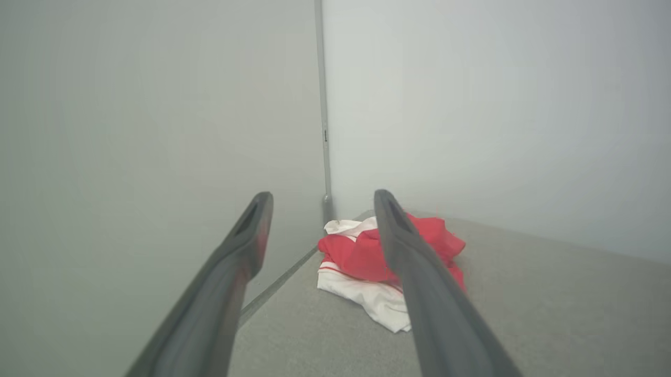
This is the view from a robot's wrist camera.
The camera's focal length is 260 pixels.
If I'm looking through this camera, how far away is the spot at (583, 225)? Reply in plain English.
Somewhere near 0.540 metres.

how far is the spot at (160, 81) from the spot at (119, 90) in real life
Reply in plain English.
They're about 0.060 metres apart.

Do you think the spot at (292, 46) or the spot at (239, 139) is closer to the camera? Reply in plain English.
Pretty sure it's the spot at (239, 139).

